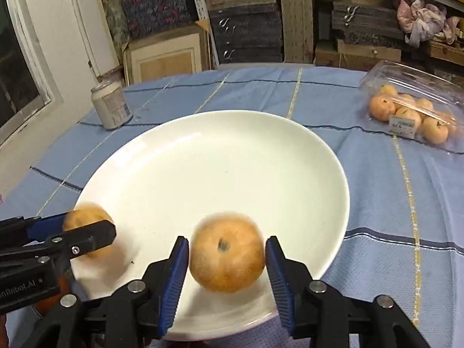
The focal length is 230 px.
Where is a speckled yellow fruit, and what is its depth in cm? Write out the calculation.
Pixel: (228, 254)
Opposite edges: (227, 214), (227, 292)
Apparent size = 292 - 214 = 78 px
Real size ~ 4.1 cm
Distance = focal length * real size / apparent size = 230 * 4.1 / 78 = 12.1 cm
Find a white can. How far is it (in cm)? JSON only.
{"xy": [106, 96], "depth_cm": 36.7}
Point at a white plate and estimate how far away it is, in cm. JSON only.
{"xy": [259, 166], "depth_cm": 24.4}
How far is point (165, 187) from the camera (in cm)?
25.0
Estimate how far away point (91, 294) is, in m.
0.134
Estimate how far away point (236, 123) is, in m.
0.280
